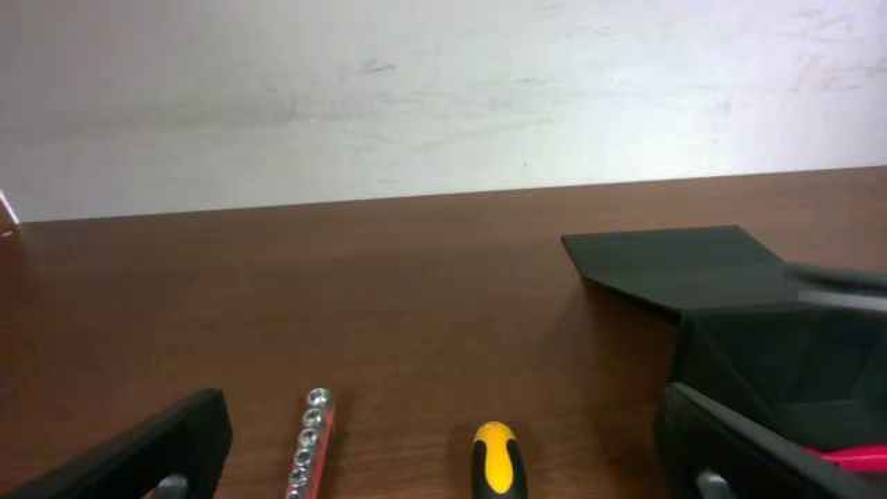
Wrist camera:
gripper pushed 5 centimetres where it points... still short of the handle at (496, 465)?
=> yep
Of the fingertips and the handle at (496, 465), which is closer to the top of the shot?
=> The fingertips are nearer the top of the shot than the handle at (496, 465).
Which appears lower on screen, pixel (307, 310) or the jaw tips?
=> The jaw tips are lower in the 2D image.
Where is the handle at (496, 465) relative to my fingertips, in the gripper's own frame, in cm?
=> Move 3 centimetres right, 13 centimetres down and 9 centimetres forward.
